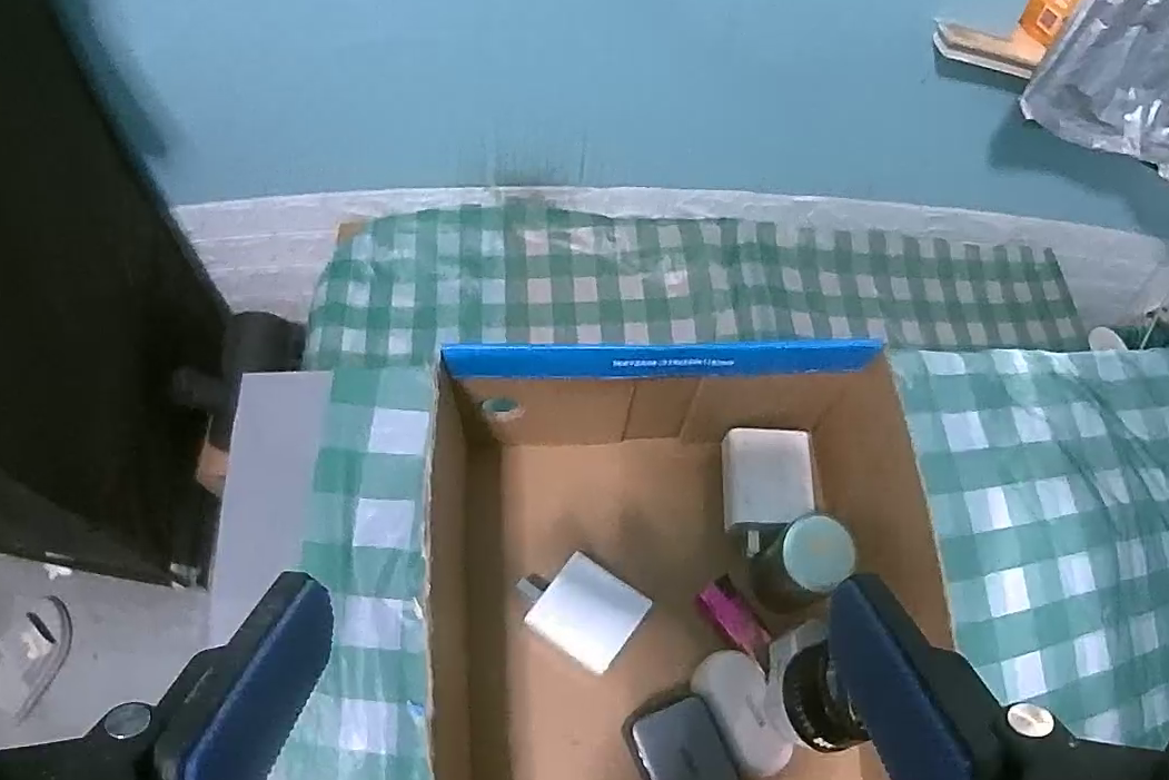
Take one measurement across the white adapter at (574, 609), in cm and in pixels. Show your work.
True span ≈ 4.9 cm
Edge pixels: (550, 644), (604, 568)
Apparent span = √((604 − 550)² + (644 − 568)²) = 93 px
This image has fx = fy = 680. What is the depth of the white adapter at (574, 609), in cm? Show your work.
Distance = focal length × true span ÷ apparent span = 680 × 4.9 ÷ 93 = 35.8 cm
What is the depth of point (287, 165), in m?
0.819
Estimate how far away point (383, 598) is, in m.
0.362
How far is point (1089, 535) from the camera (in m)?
0.391
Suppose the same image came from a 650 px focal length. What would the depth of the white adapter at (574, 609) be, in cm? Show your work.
Distance = focal length × true span ÷ apparent span = 650 × 4.9 ÷ 93 = 34.2 cm
